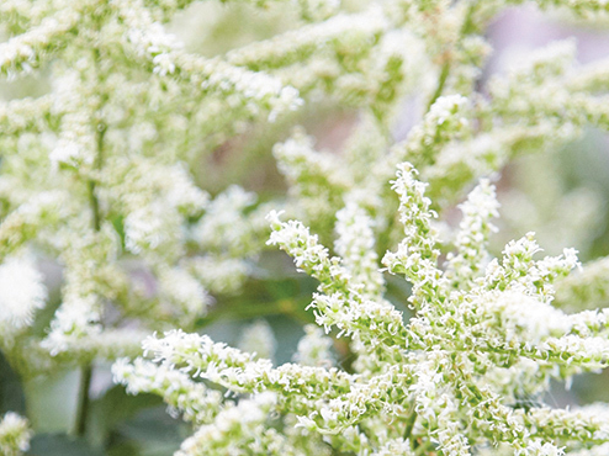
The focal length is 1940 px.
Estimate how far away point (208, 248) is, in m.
0.51
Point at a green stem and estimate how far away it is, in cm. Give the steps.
Position in the image: (95, 221)
Endpoints: (79, 435), (99, 127)
Span in pixels = √((99 − 79)² + (435 − 127)²) = 309 px
True span ≈ 8.3 cm
Depth = focal length × true span / span in pixels = 1940 × 8.3 / 309 = 52.1 cm
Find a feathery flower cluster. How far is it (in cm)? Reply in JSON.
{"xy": [411, 439], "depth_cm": 42.0}
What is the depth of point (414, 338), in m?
0.41
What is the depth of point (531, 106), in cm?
48.3
